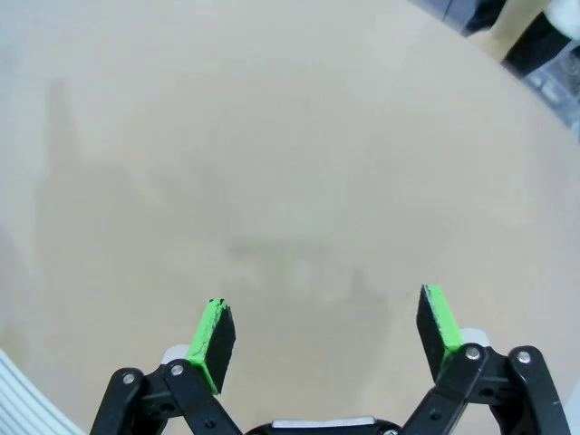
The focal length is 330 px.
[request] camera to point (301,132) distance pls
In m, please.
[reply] approx. 0.293 m
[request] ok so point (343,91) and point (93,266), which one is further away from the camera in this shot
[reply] point (343,91)
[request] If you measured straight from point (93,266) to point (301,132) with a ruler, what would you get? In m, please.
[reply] approx. 0.224 m
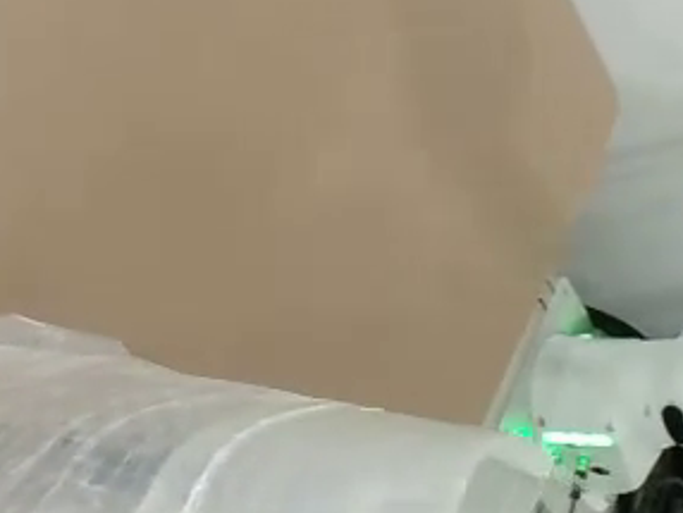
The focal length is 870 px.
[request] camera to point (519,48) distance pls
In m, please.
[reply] approx. 0.716 m
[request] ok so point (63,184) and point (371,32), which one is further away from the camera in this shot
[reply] point (371,32)
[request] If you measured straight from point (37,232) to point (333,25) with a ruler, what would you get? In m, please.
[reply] approx. 0.252 m
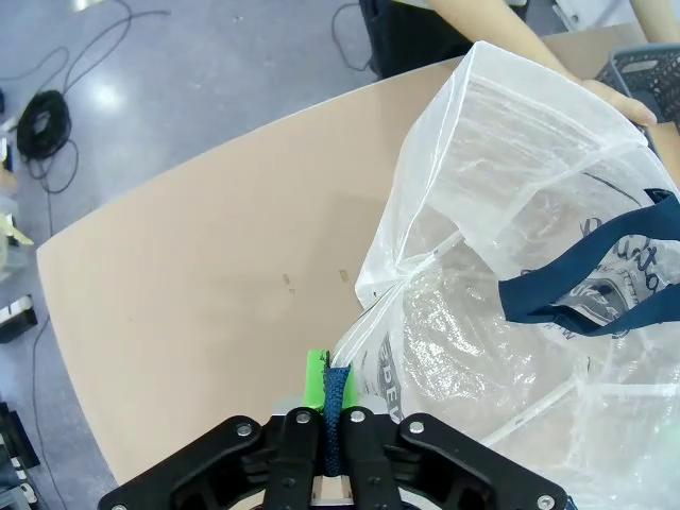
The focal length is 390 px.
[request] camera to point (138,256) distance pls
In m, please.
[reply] approx. 0.402 m
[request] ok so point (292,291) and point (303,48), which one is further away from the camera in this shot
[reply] point (303,48)
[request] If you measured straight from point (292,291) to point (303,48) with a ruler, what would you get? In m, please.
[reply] approx. 1.304 m
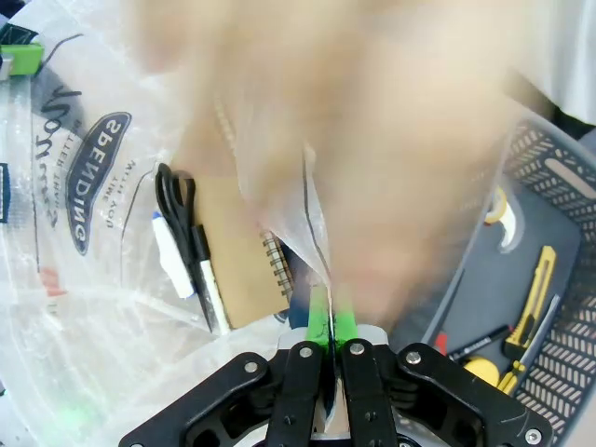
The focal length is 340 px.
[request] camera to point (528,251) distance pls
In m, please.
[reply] approx. 0.322 m
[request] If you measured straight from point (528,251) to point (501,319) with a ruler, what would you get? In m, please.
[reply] approx. 0.082 m
